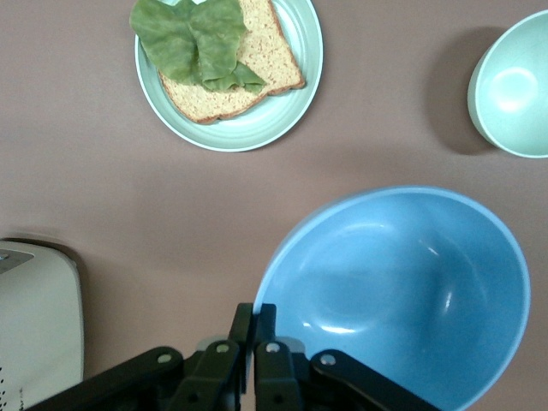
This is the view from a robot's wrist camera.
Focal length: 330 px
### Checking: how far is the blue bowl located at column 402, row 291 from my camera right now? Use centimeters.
20.2 centimeters

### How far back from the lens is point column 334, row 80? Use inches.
14.7 inches

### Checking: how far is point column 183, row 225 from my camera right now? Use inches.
16.5 inches

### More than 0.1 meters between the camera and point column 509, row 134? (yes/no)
yes

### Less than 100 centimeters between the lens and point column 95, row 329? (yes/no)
yes

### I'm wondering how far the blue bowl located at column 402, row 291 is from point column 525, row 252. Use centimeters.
30.9 centimeters

